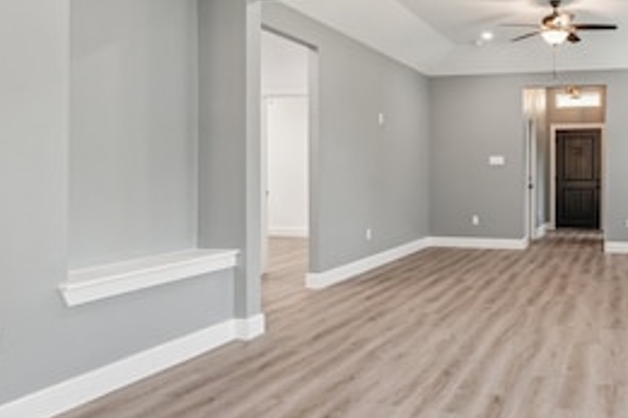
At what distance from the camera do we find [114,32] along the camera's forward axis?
12.5ft

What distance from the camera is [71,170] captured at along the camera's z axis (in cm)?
366

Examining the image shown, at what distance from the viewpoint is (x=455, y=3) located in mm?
5881

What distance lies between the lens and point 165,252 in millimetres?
4239

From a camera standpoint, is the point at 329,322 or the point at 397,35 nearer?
the point at 329,322

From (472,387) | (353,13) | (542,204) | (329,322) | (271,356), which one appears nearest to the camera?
(472,387)

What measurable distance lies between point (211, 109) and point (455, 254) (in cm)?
464

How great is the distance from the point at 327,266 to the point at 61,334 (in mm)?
3168

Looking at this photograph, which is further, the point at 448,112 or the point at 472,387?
the point at 448,112

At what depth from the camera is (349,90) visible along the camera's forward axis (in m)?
6.56

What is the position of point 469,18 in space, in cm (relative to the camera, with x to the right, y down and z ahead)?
(184, -223, 641)

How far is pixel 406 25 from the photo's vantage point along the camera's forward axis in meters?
6.72

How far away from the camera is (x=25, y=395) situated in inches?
126

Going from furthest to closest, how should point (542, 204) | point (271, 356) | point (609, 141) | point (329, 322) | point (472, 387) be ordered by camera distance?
point (542, 204)
point (609, 141)
point (329, 322)
point (271, 356)
point (472, 387)

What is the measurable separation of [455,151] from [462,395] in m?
5.98

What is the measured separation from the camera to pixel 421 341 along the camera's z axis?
13.2ft

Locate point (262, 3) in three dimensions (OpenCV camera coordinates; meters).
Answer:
(-0.34, -1.64, 4.77)

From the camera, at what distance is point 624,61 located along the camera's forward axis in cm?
704

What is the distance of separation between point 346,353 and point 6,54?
2403mm

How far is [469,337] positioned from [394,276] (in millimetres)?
2488

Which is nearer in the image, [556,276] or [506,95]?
[556,276]

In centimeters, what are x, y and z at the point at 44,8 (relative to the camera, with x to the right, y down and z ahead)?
(-119, -97, 315)

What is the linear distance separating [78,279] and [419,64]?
5687 mm
